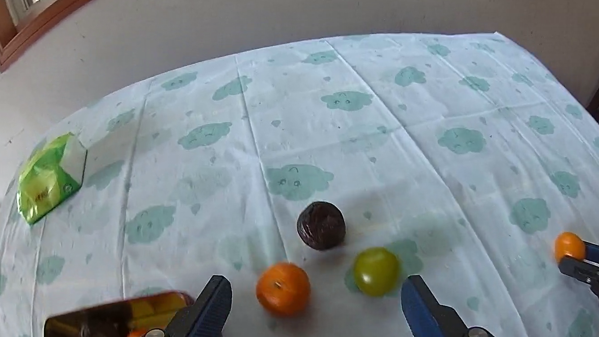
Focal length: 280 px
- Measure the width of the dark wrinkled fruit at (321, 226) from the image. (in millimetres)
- 39 mm
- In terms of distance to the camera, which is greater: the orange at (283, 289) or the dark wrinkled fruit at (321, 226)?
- The dark wrinkled fruit
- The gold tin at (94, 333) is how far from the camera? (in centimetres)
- 15.9 cm
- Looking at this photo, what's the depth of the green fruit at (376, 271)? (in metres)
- 0.187 m
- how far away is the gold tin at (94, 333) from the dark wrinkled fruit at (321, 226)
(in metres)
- 0.220 m
